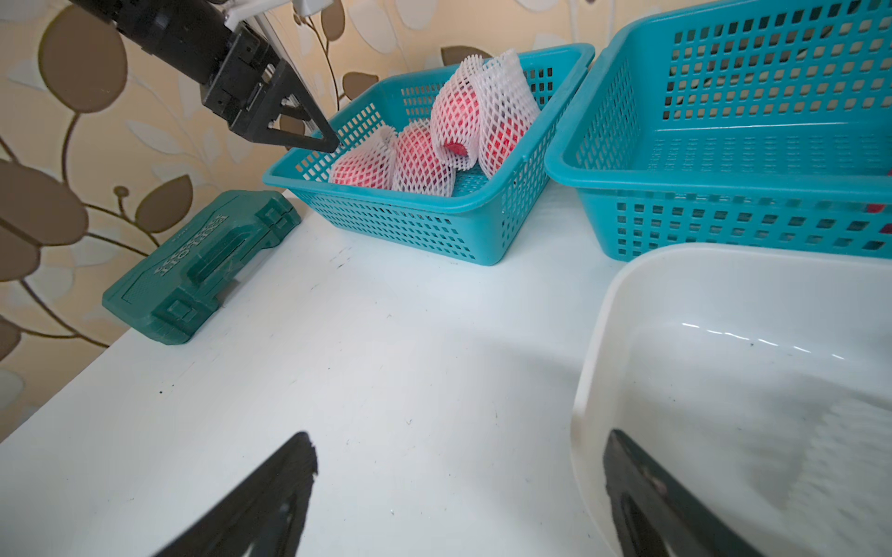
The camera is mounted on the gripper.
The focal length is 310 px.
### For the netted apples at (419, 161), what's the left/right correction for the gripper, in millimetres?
I'd say 43 mm to the left.

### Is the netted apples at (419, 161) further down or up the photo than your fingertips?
In the photo, the netted apples at (419, 161) appears further up.

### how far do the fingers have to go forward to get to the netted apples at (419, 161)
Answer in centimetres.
Still 33.4 cm.

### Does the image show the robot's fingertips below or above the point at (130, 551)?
In the image, the robot's fingertips are above the point at (130, 551).

